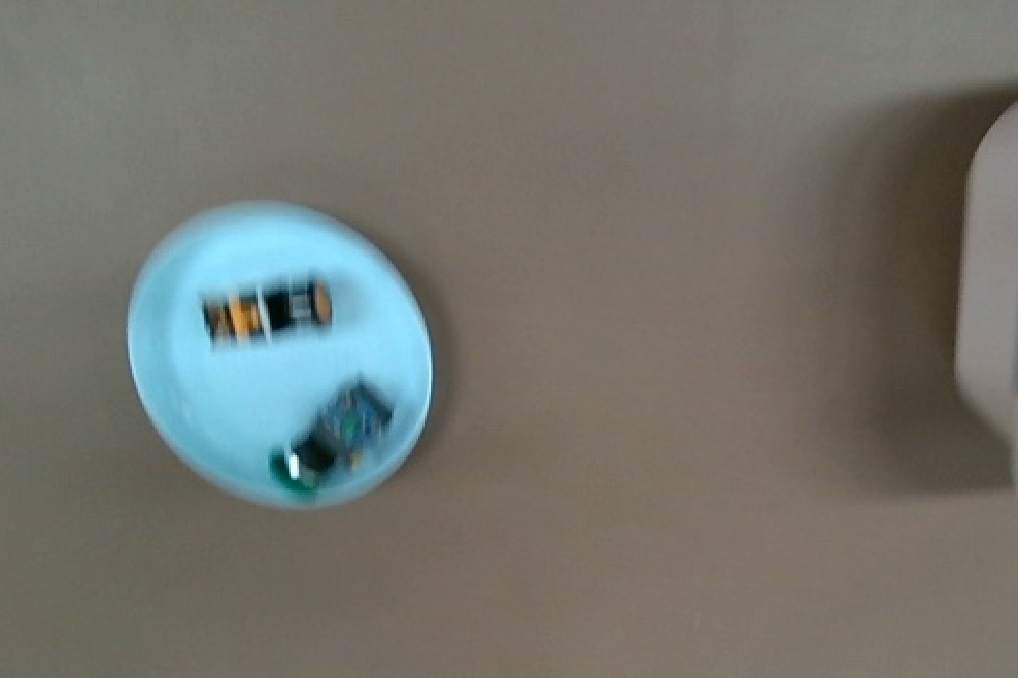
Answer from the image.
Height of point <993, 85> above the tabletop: 0 centimeters.
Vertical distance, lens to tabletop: 49 centimeters.
